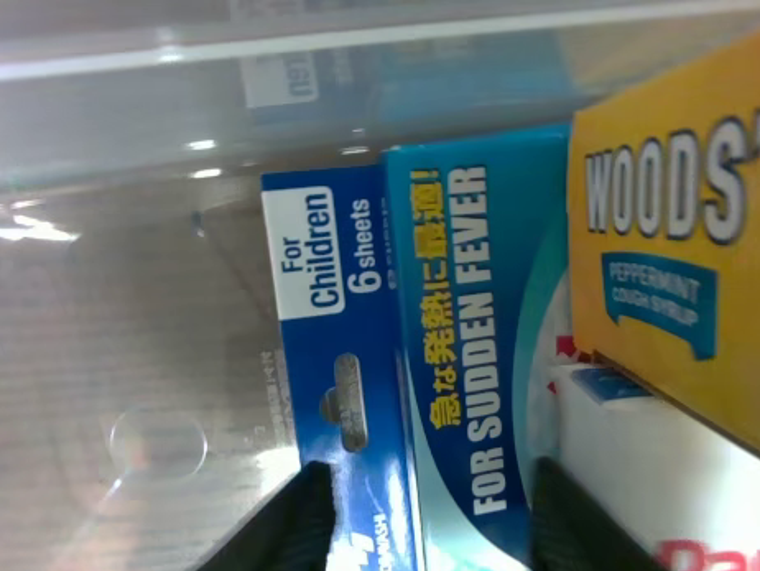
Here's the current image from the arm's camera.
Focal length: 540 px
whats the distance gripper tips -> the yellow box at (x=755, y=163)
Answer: About 7.3 cm straight-line.
